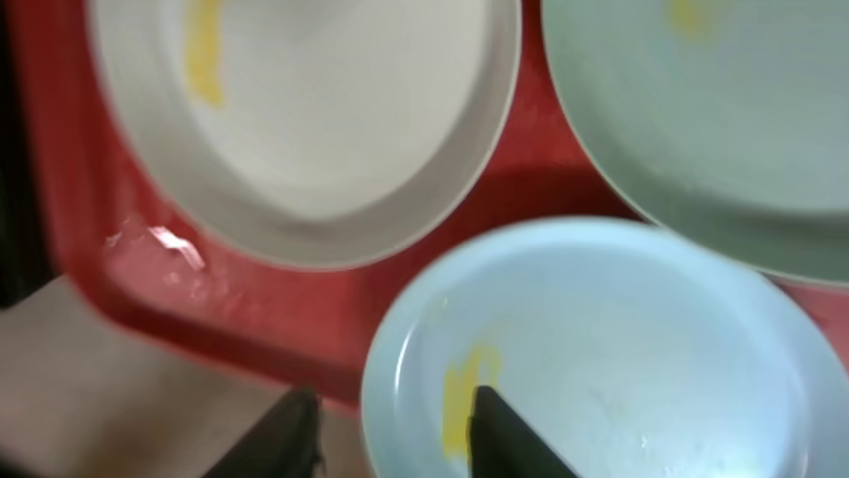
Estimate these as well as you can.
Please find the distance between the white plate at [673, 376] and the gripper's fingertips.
164 mm.
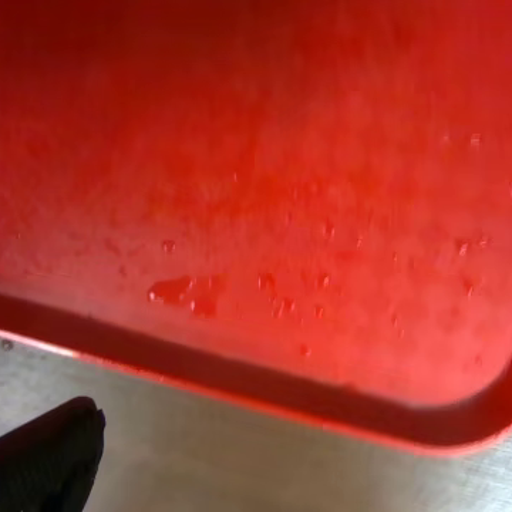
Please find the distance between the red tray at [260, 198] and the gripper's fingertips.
142 mm.
